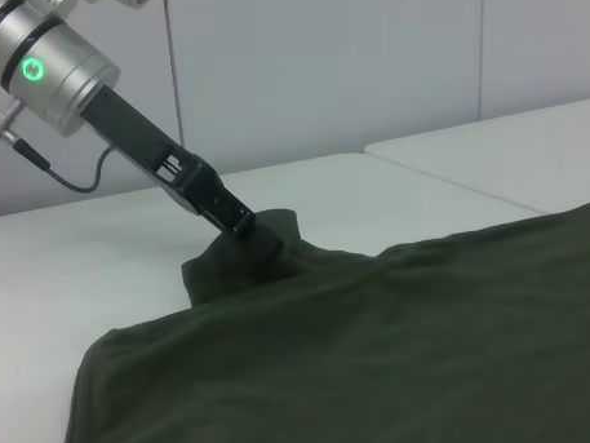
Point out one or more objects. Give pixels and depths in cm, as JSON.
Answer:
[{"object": "shirt", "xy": [424, 363], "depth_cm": 42.1}, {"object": "pale wall", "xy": [359, 27], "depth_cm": 89.1}]

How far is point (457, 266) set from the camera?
53.4 cm

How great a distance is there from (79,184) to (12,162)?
0.070 m

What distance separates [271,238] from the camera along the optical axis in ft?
1.741

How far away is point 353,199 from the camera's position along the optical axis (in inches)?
28.42

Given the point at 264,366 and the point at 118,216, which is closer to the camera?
the point at 264,366

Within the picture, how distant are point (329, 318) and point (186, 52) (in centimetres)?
43.5

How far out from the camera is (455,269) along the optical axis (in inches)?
20.85

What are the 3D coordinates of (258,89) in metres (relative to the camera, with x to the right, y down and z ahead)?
(-0.040, -0.145, 0.861)

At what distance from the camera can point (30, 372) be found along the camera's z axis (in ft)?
1.463

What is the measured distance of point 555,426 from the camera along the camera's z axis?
1.190 feet

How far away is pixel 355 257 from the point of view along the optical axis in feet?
1.823

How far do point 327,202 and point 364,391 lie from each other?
1.108 feet

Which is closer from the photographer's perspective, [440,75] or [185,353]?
[185,353]

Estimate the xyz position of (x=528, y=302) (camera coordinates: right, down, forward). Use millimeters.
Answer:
(142, 50, 484)

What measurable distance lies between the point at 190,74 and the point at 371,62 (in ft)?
0.718

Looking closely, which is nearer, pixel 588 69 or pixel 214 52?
pixel 214 52

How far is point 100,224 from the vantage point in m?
0.707
